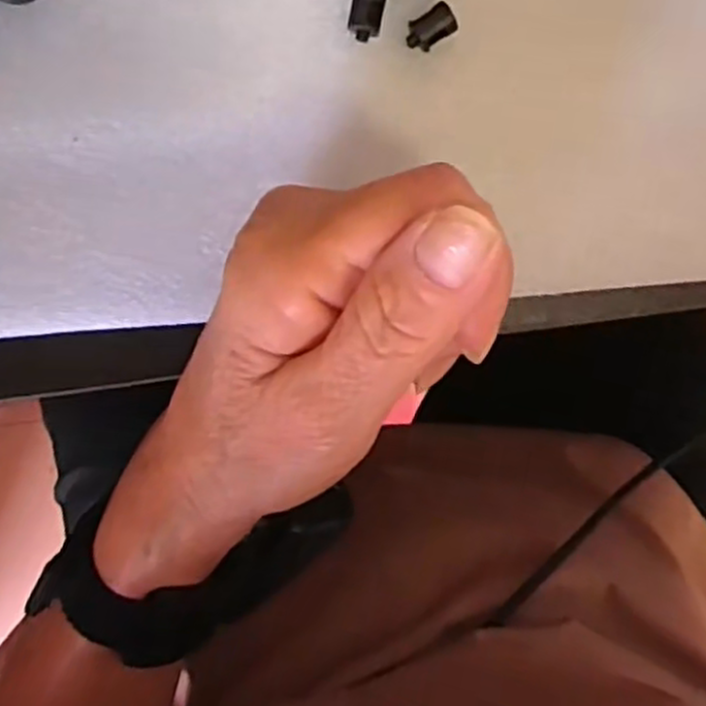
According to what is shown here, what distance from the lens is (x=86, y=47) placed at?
221 mm

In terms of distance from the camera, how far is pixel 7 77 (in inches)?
8.72

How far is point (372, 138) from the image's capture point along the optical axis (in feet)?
0.76

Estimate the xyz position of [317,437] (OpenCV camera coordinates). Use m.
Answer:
(-0.008, 0.019, 0.173)

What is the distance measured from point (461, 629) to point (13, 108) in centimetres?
25.7

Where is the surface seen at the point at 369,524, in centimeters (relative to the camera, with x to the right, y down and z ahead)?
(0.7, 8.0, 37.0)

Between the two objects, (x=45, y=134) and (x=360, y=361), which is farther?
(x=45, y=134)

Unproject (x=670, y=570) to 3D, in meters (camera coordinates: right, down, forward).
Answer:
(0.162, 0.111, 0.403)

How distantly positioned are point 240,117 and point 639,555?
11.40 inches

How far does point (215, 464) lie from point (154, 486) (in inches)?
1.20

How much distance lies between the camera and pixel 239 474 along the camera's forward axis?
192 millimetres

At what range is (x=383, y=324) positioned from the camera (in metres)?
0.16

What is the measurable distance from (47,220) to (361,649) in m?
0.21

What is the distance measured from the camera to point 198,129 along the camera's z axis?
0.756ft

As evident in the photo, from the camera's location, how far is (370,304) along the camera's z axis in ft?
0.53

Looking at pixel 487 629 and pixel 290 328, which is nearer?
pixel 290 328

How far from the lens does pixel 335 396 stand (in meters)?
0.17

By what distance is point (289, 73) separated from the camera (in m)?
0.23

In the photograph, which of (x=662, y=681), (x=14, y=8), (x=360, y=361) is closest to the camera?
(x=360, y=361)

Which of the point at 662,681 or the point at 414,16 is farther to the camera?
the point at 662,681

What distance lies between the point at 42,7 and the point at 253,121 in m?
0.07

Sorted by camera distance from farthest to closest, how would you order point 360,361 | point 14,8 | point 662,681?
point 662,681 → point 14,8 → point 360,361

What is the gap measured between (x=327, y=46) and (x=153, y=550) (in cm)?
15.2
